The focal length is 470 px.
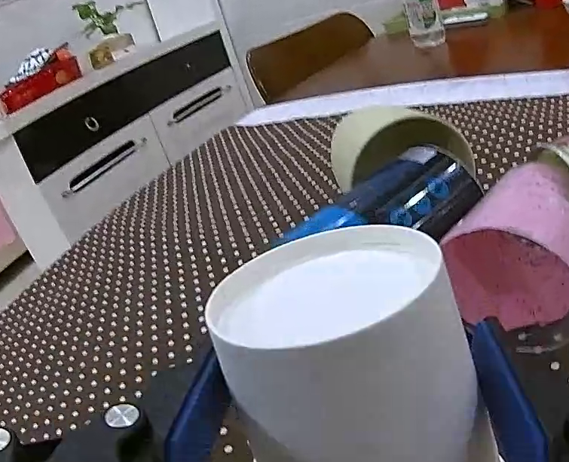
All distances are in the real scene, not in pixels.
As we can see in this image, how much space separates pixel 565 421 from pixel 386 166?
17.7cm

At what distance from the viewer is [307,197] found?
385mm

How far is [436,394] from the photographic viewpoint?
8.2cm

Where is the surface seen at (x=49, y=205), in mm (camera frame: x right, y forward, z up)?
(-626, 1118, 60)

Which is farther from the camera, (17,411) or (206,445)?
(17,411)

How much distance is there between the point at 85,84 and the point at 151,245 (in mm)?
989

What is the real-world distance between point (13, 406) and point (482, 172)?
38.0 centimetres

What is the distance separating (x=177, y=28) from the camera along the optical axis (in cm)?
169.4

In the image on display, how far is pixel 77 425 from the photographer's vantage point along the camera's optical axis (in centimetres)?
23.8

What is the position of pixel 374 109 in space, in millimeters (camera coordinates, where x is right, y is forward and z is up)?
(60, 302, 82)

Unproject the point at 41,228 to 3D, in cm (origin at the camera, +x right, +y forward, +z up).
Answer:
(-72.9, 125.4, -0.1)

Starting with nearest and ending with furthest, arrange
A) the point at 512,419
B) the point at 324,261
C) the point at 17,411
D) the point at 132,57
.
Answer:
the point at 512,419 → the point at 324,261 → the point at 17,411 → the point at 132,57

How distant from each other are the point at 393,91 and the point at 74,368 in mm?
479

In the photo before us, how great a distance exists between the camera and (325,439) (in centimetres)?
8.2

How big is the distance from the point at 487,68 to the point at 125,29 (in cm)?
134.7

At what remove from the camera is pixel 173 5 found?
1.642m

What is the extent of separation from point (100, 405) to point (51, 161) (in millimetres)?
1046

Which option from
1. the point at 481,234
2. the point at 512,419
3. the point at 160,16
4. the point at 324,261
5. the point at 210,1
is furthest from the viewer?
the point at 160,16

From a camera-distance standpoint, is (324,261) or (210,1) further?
(210,1)

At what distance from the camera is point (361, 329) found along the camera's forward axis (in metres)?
0.076

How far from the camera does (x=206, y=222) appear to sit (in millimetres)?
411

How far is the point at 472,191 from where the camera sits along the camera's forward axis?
0.702 feet

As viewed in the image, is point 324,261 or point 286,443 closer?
point 286,443
